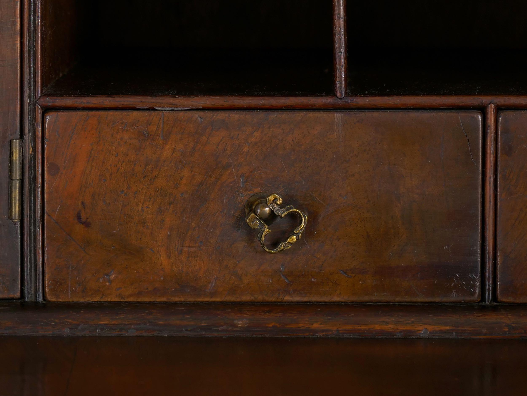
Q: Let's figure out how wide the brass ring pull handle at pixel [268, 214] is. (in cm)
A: 2.1
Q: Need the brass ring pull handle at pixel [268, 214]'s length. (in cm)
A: 3.0
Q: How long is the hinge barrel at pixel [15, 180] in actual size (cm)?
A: 3.8
